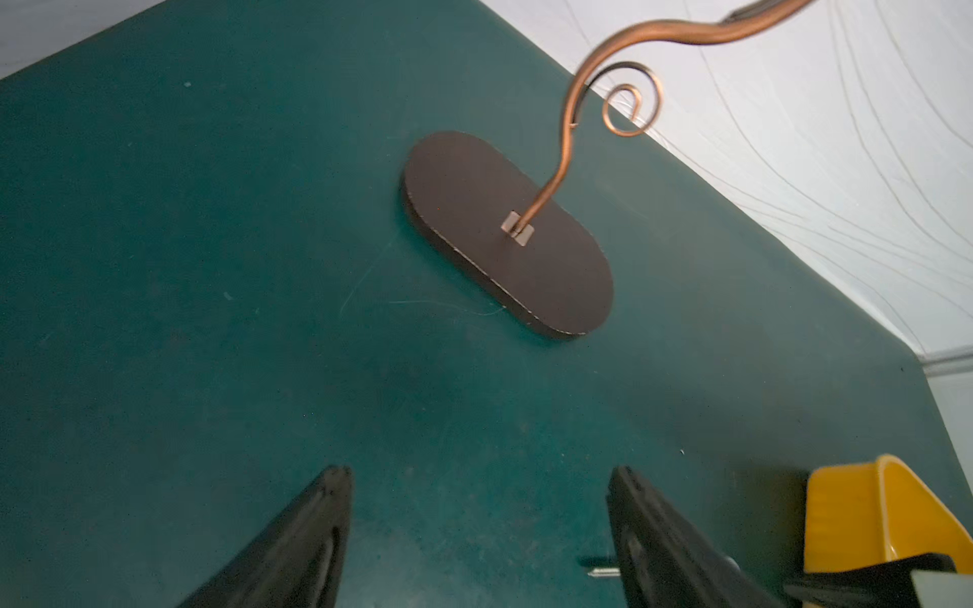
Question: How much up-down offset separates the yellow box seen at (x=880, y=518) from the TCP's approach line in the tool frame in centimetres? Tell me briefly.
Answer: Go 19.1 centimeters down.

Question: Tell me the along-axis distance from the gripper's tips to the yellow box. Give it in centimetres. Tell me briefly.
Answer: Approx. 11.0 centimeters.

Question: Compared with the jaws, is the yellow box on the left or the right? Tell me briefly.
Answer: From what I can see, right.

